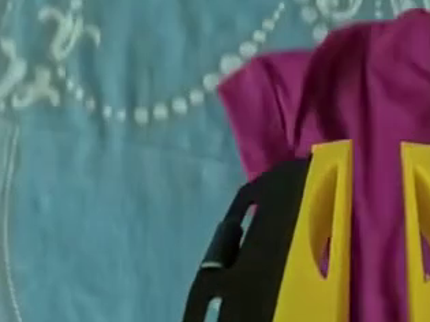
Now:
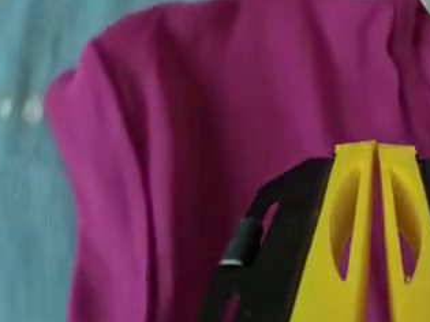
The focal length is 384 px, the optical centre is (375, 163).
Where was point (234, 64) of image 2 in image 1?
[276, 74]
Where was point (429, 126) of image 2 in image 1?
out of view
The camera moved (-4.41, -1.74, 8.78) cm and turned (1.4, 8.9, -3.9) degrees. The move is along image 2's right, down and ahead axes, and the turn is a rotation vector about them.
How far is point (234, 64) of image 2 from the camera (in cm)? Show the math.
In image 1: (276, 74)
Lens distortion: too large to triangulate
Estimated depth ~ 21.7 cm
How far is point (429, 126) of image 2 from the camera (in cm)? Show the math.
In image 1: out of view, so can't triangulate
Estimated depth ~ 31.4 cm
